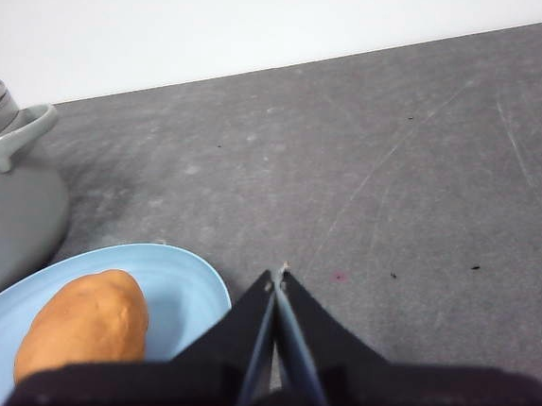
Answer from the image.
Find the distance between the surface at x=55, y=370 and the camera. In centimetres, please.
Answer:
5.7 cm
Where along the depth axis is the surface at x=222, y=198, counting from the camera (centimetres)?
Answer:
41.3 cm
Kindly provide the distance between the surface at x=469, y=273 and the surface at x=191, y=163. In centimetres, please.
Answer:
31.8 cm
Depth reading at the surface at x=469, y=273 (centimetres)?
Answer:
27.5 cm
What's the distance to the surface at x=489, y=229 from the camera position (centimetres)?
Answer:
30.3 cm
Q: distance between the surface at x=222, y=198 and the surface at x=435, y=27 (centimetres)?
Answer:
48.8 cm
